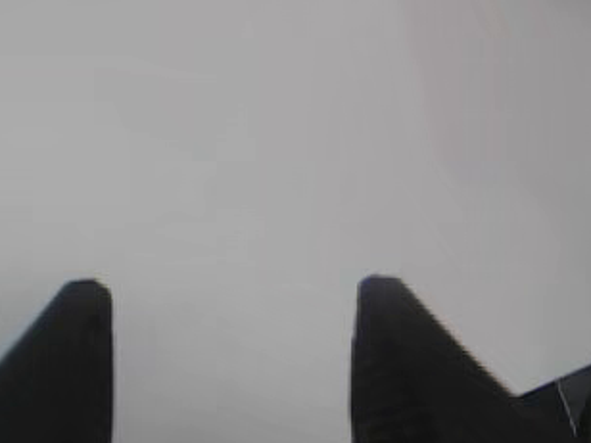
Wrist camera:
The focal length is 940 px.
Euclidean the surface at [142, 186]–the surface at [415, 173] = 4.0 inches
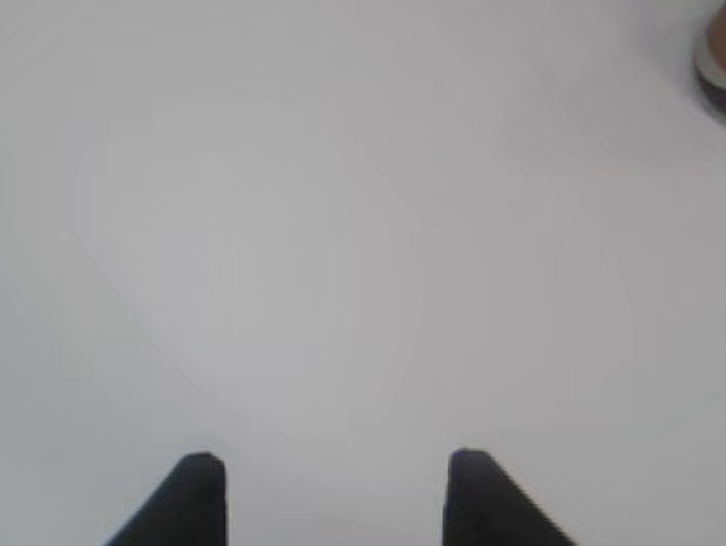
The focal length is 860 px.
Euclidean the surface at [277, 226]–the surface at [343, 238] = 1.1 inches
